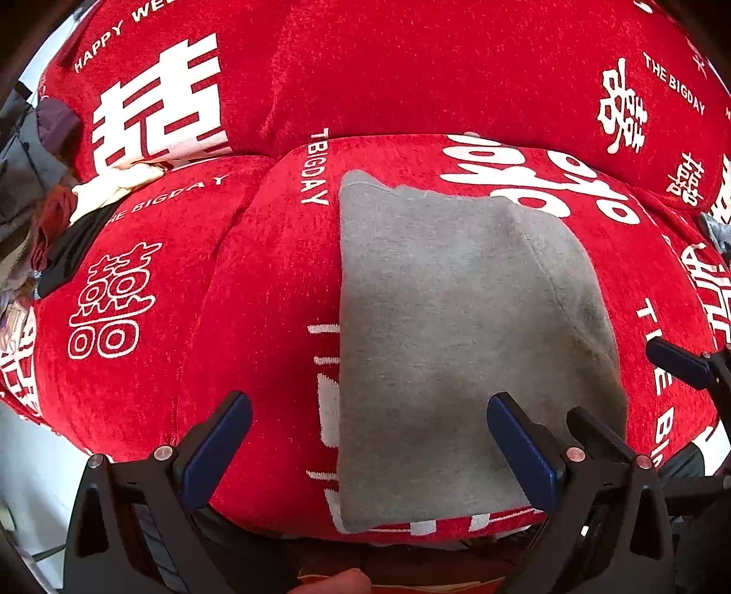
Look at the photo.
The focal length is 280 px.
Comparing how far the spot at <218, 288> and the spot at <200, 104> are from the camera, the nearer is the spot at <218, 288>.
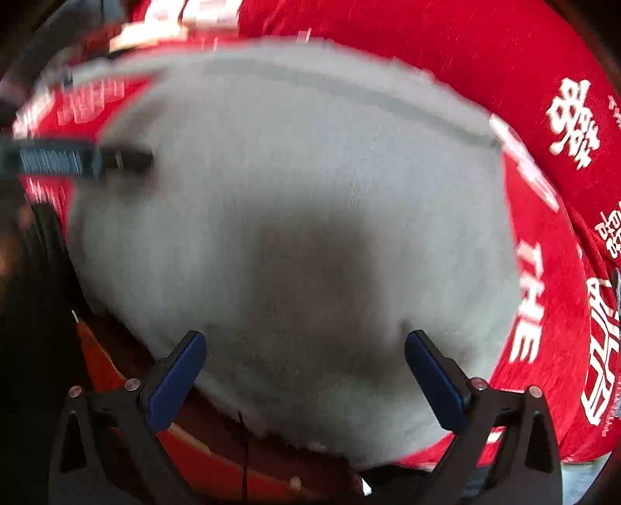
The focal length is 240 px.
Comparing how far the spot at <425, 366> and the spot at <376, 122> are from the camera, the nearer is the spot at <425, 366>.
